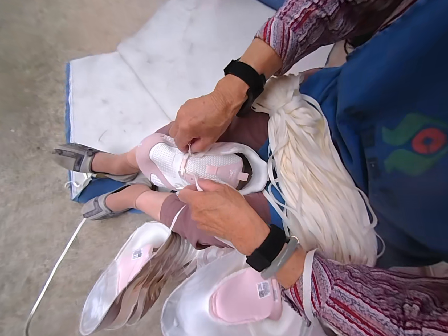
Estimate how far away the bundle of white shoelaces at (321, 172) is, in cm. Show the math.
Edge pixels: (273, 78), (371, 267)
Actual size ≈ 36.9 cm
Size in the image = √((371 - 273)² + (267 - 78)²) = 213 px
Focal length ≈ 190 px
Depth = focal length × actual size / size in the image = 190 × 36.9 / 213 = 32.9 cm
